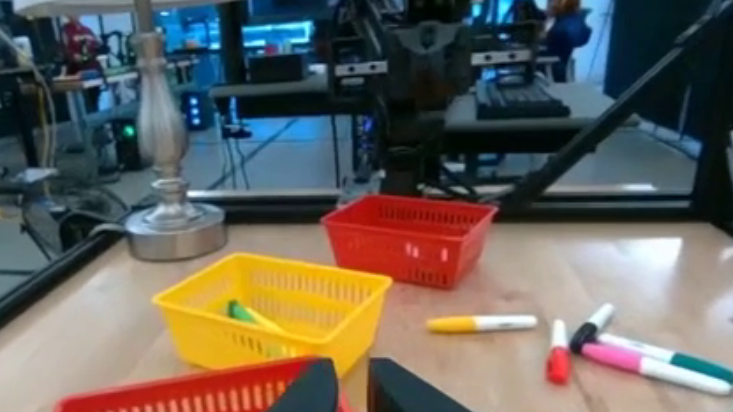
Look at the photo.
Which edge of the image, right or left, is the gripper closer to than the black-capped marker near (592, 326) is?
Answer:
Left.
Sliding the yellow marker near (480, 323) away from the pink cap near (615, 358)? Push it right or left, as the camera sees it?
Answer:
Left.
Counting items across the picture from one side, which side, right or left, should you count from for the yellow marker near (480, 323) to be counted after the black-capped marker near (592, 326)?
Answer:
Right.
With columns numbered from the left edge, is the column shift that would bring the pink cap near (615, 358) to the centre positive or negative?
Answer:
Negative.
